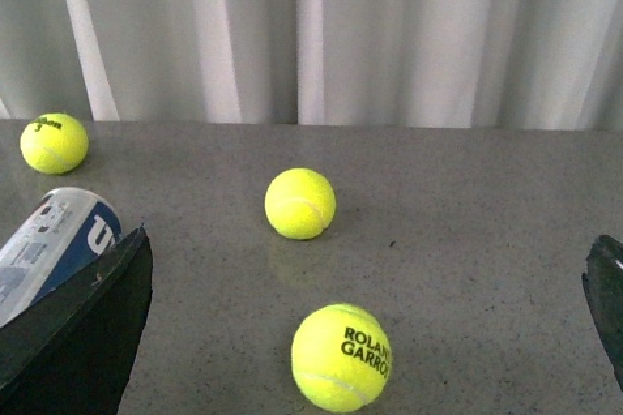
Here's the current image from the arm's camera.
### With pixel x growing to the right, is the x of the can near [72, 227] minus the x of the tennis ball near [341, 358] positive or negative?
negative

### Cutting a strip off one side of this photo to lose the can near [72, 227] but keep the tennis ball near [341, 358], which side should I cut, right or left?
left

